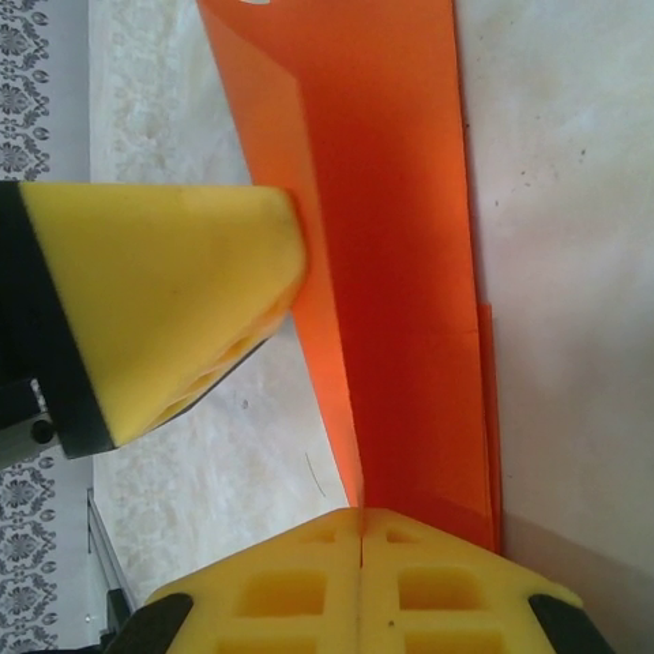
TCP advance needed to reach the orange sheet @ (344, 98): 0.041 m
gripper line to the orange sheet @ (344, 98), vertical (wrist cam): up 0.068 m
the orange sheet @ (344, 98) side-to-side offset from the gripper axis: left 0.004 m
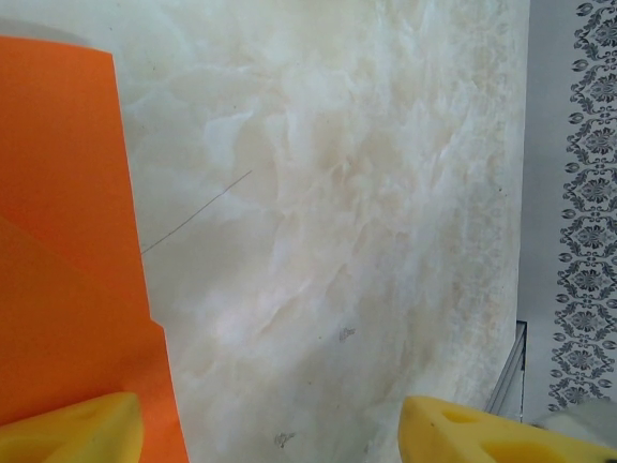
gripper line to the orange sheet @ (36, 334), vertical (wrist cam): up 0.025 m
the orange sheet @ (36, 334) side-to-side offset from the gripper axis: left 0.044 m
